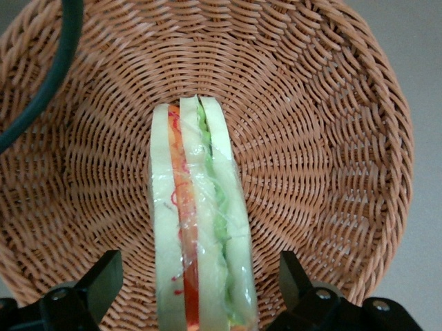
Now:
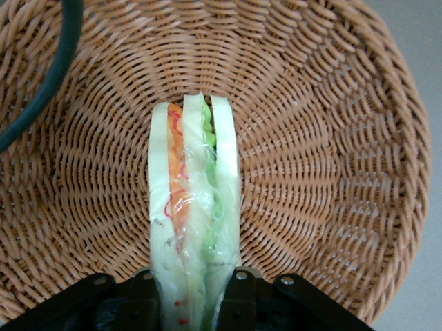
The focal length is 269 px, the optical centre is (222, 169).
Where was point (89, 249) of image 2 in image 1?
[98, 241]
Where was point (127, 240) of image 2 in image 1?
[133, 231]
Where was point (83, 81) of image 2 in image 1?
[90, 84]
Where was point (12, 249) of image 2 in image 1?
[29, 240]
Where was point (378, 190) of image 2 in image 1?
[366, 178]
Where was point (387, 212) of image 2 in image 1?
[375, 198]
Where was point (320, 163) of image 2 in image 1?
[313, 154]
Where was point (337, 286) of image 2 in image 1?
[331, 270]
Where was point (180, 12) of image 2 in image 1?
[178, 17]
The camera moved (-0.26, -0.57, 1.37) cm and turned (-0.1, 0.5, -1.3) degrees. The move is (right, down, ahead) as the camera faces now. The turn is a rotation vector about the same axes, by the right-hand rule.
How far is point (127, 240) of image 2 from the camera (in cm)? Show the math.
Match in image 1: (133, 231)
Lens distortion: small
Without the rotation = (133, 231) rotated by (0.1, -0.5, 1.3) degrees = (129, 229)
Parallax in y = 229 - 240 = -11 px
Pixels from centre = 229 - 169 = 60 px
Depth = (focal length × move down - pixels from centre × move ahead) / parallax = (269 × (-0.57) - 60 × 1.37) / (-11) = (-153.33 - 82.2) / (-11) = -235.53 / (-11) = 21.4 cm
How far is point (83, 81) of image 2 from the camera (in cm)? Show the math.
Match in image 1: (90, 84)
Lens distortion: small
Without the rotation = (90, 84) rotated by (0.1, -0.5, 1.3) degrees = (89, 80)
Parallax in x = 89 - 83 = 6 px, too small to triangulate
Estimated depth ≈ 19.3 cm
